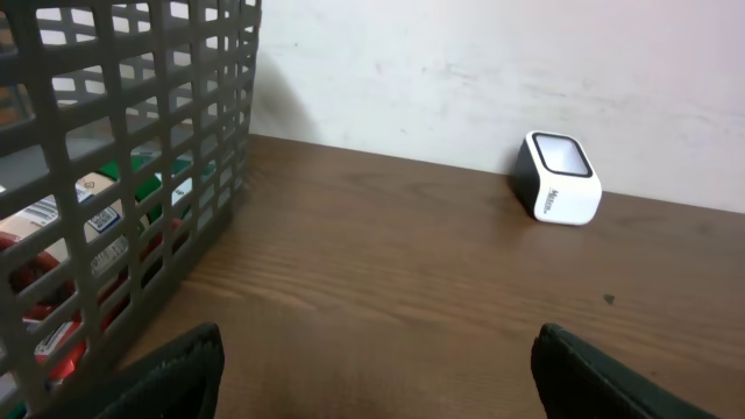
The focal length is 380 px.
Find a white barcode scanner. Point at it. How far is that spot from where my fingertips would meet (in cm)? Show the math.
Where the fingertips would meet: at (371, 343), depth: about 9.5 cm
White barcode scanner: at (560, 177), depth: about 48.1 cm
Forward = object depth - fingertip depth = 48.1 - 9.5 = 38.6 cm
Right of the fingertips: about 23.7 cm
Down from the fingertips: about -7.5 cm
Total distance = sqrt(forward^2 + right^2 + down^2) = sqrt(38.6^2 + 23.7^2 + (-7.5)^2) = 45.9 cm
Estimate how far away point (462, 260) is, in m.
0.404
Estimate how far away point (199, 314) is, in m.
0.294
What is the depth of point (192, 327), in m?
0.284
